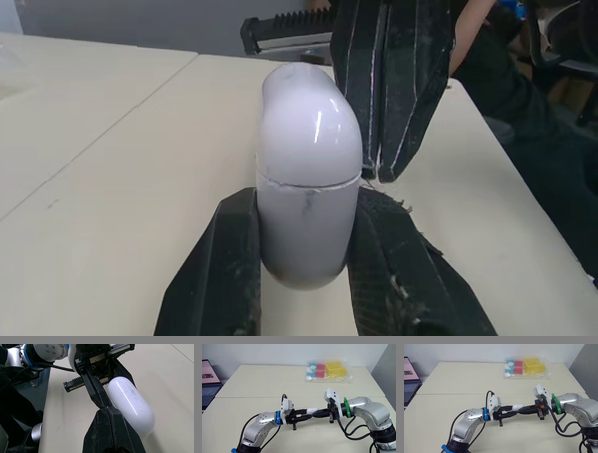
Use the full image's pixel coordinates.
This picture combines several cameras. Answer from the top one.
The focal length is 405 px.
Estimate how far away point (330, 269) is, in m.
0.080
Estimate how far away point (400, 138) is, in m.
0.091
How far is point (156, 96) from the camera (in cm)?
46.4
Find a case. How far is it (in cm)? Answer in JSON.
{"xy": [307, 186], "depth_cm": 7.2}
